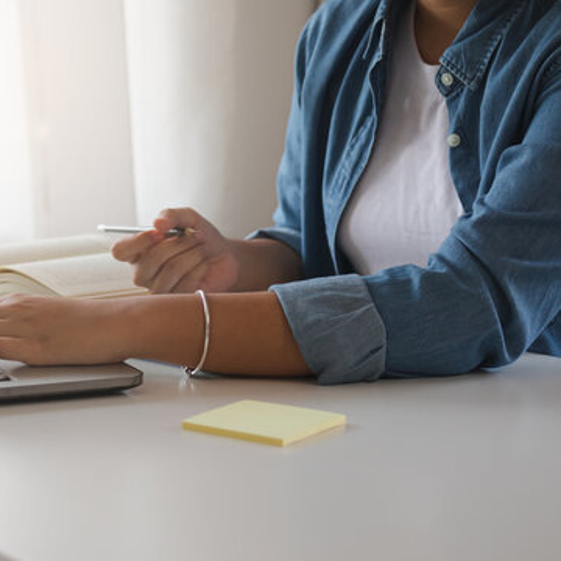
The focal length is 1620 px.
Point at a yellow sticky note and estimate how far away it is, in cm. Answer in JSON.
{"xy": [264, 421], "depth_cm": 117.3}
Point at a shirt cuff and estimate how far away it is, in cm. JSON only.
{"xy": [335, 328], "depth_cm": 130.6}
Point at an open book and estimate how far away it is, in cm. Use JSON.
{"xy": [13, 270], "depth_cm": 160.4}
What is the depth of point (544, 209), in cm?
133.2
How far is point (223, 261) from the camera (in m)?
1.623
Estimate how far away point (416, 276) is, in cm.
133.4
